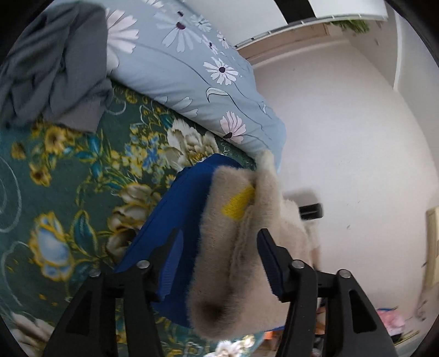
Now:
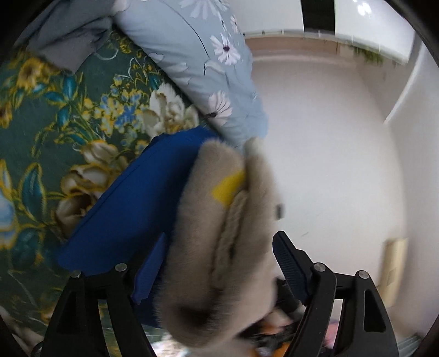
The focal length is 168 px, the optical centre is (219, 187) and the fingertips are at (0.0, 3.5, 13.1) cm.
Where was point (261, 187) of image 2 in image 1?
[260, 200]
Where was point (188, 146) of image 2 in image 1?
[205, 175]
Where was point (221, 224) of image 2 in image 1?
[234, 236]
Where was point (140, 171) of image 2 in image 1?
[170, 202]
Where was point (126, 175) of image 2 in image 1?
[160, 207]
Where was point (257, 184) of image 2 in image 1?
[258, 198]
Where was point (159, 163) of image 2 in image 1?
[187, 193]
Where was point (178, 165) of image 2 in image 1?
[202, 192]
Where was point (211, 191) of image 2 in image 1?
[221, 210]
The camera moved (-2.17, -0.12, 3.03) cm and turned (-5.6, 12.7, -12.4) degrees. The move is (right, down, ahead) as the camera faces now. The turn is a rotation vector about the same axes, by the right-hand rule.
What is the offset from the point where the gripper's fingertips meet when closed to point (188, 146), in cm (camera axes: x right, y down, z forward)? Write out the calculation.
Same point in image 1: (205, 175)
Lens distortion: too large to triangulate
Estimated depth ≈ 15.6 cm
Right of the camera ≈ -3.0 cm
Down from the camera ≈ -3.9 cm
From the fingertips = (right, down, depth) - fingertips = (-3.0, -3.9, 15.6) - (0.0, 3.5, 13.1) = (-3.0, -7.4, 2.5) cm
Between the fingers? no
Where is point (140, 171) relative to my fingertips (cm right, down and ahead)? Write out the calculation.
Same point in image 1: (170, 202)
Lens distortion: too large to triangulate
Estimated depth ≈ 12.4 cm
Right of the camera ≈ -6.3 cm
Down from the camera ≈ -1.3 cm
From the fingertips = (right, down, depth) - fingertips = (-6.3, -1.3, 12.4) - (0.0, 3.5, 13.1) = (-6.3, -4.8, -0.7) cm
Between the fingers? no
